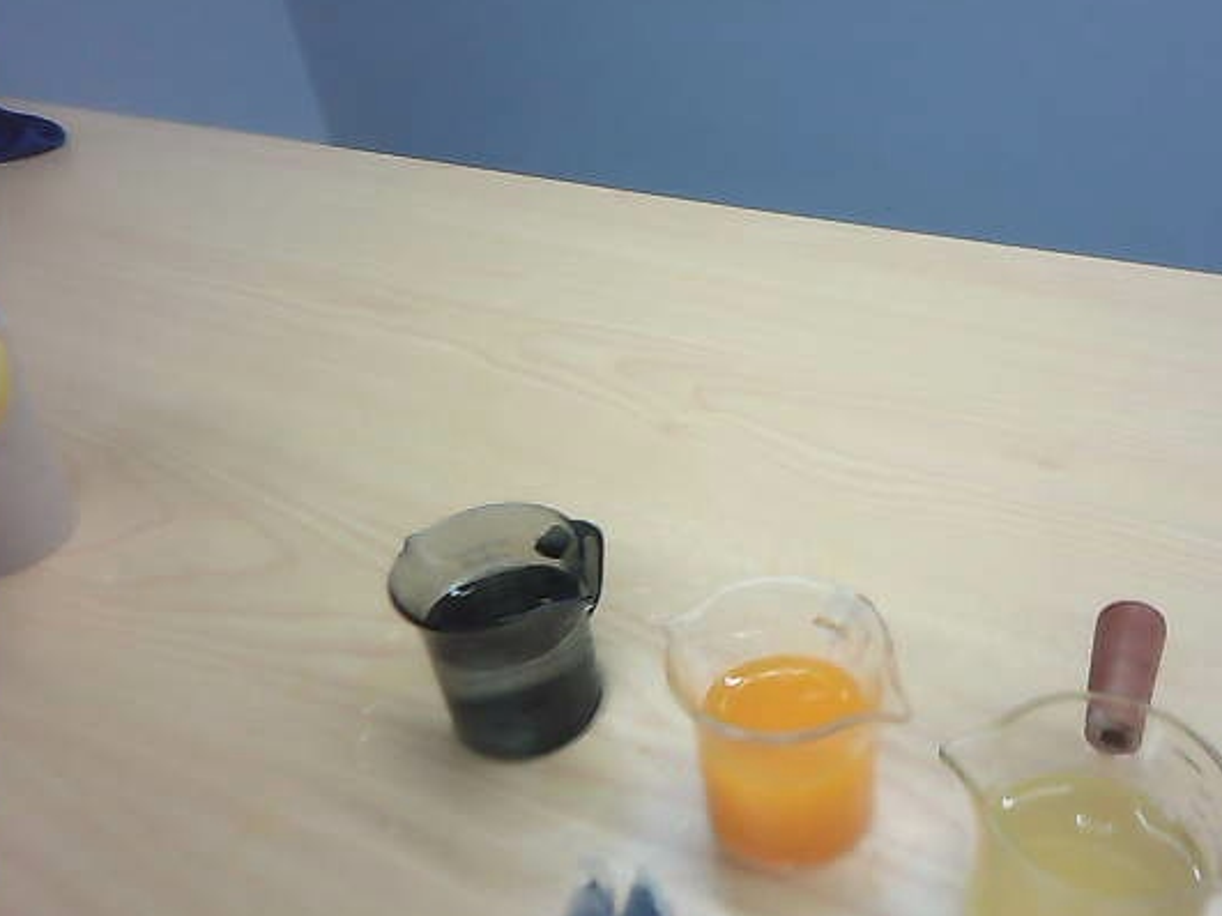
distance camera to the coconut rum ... 30.9 centimeters.
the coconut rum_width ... 4.7 centimeters.
